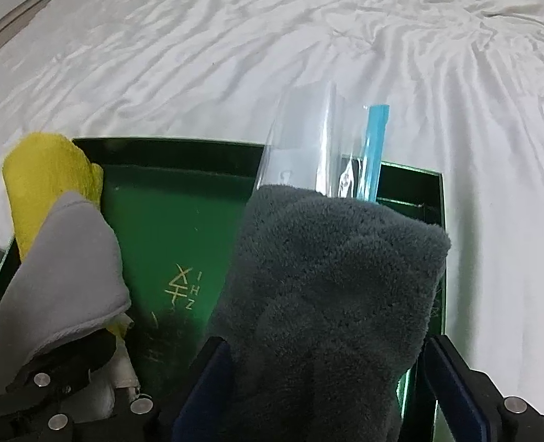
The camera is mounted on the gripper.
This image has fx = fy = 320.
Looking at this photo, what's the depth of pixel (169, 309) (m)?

0.183 m.

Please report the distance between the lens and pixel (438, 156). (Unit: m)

0.228 m.

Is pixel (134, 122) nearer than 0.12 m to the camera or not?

No.

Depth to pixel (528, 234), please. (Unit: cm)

17.2 cm.

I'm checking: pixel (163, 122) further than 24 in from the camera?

No.

